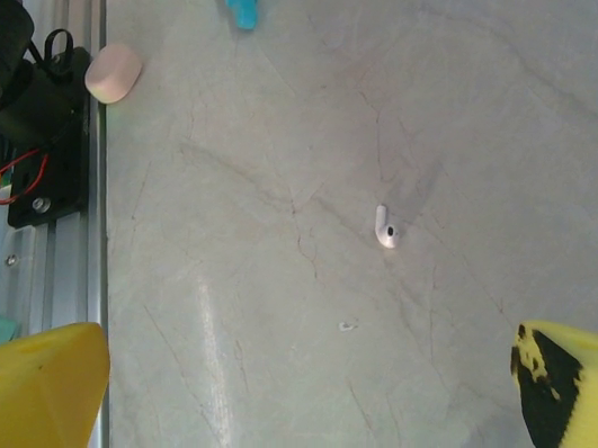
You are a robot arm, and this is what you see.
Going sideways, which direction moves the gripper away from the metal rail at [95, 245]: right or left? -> Right.
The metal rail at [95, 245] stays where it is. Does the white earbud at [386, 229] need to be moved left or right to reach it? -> Left.
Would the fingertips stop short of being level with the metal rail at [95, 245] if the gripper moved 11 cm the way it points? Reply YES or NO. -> YES.
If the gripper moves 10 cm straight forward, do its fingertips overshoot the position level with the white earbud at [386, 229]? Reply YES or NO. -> NO.
